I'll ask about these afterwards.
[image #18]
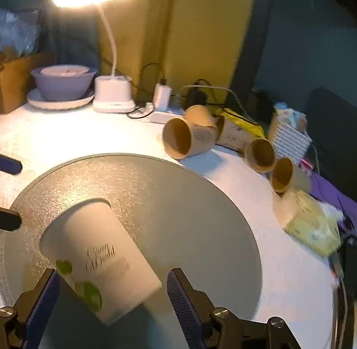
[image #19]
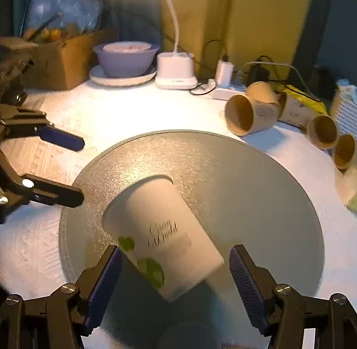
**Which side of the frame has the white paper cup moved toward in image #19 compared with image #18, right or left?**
right

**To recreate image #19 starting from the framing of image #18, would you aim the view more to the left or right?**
left

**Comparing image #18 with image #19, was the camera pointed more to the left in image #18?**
no

